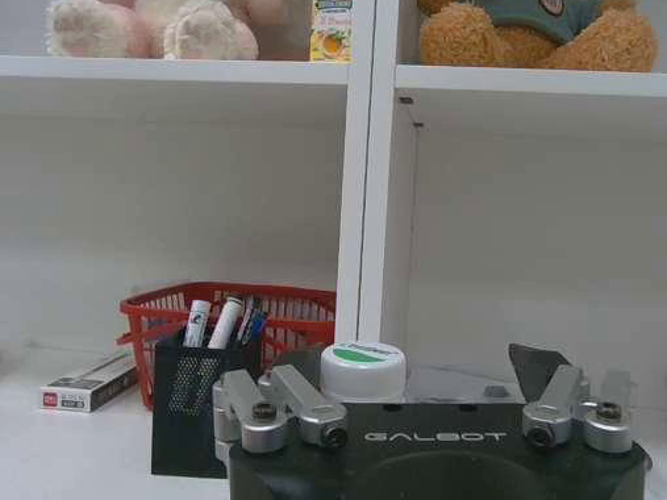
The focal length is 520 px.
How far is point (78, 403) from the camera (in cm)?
52.8
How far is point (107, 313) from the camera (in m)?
0.716
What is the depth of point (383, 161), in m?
0.416
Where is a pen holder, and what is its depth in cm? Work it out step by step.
Pixel: (190, 371)
Opposite edges: (203, 476), (208, 349)
Size in the image = √((208 - 203)² + (476 - 349)²) = 127 px
True size ≈ 10.6 cm
Depth = focal length × true size / size in the image = 520 × 10.6 / 127 = 43.4 cm
